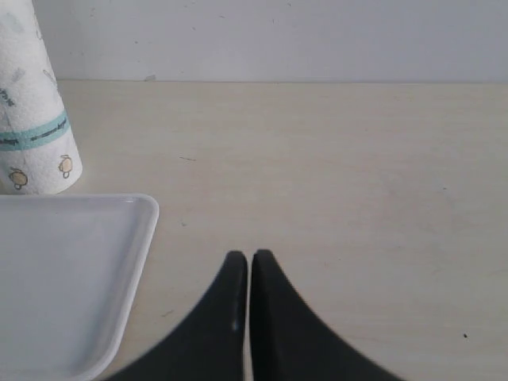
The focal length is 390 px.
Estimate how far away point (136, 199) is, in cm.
39.9
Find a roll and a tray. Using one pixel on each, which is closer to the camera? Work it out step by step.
Roll: pixel (40, 156), depth: about 39.6 cm
Tray: pixel (75, 250), depth: about 35.6 cm
Depths: 35.6 < 39.6
Closer: tray
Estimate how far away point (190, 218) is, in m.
0.390
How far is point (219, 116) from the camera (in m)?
0.566
